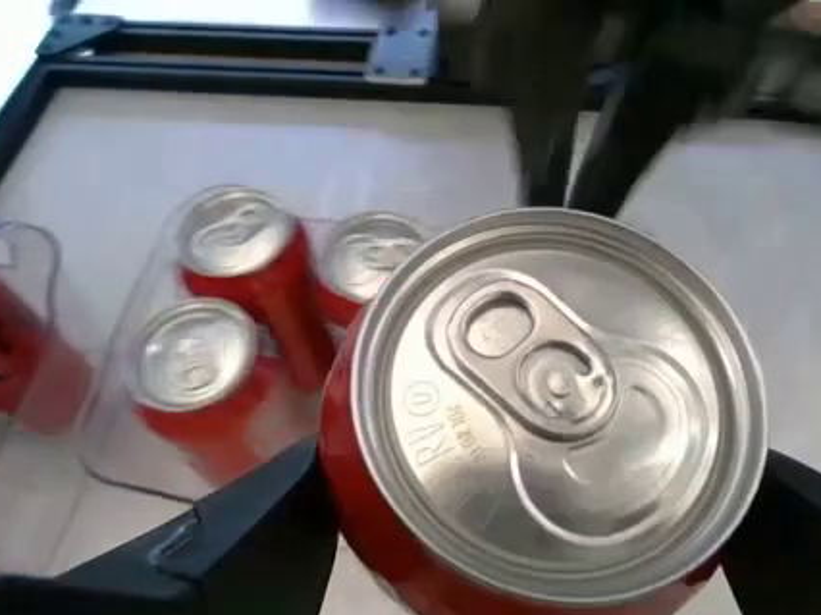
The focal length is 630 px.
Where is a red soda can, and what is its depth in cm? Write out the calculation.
Pixel: (214, 396)
Opposite edges: (151, 427), (263, 354)
Apparent size = √((263 - 151)² + (427 - 354)²) = 134 px
Real size ≈ 5.4 cm
Distance from the camera = focal length × real size / apparent size = 630 × 5.4 / 134 = 25.4 cm
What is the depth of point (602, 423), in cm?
7.9
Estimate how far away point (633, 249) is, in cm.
9.0
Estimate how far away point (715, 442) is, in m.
0.081
